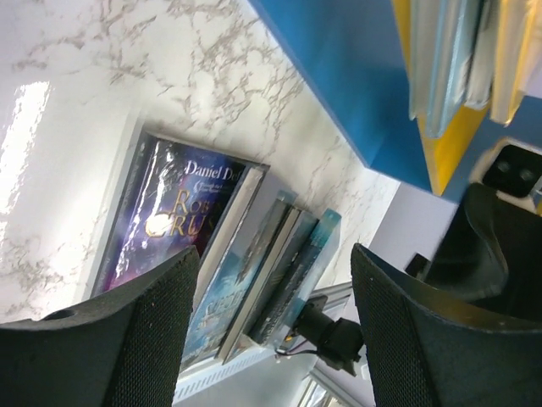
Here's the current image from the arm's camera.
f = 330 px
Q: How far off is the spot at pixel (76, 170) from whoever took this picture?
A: Approx. 22.5 centimeters
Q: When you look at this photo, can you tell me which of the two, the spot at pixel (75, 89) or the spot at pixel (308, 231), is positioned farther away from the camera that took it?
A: The spot at pixel (308, 231)
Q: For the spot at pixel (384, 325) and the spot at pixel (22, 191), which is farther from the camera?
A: The spot at pixel (22, 191)
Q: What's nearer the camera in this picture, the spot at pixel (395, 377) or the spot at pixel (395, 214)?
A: The spot at pixel (395, 377)
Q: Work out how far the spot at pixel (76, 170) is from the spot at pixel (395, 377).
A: Approx. 22.7 centimeters
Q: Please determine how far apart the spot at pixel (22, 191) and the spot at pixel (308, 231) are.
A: Approx. 34.8 centimeters
